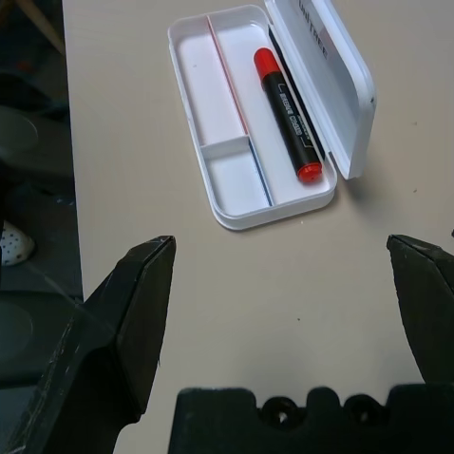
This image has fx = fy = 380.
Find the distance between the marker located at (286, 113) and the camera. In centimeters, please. 26.9 centimeters.
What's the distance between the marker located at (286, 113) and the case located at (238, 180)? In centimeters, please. 6.0 centimeters.
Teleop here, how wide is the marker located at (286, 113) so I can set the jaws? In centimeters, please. 1.7 centimeters.
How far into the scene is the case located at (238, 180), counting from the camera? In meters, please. 0.263 meters.
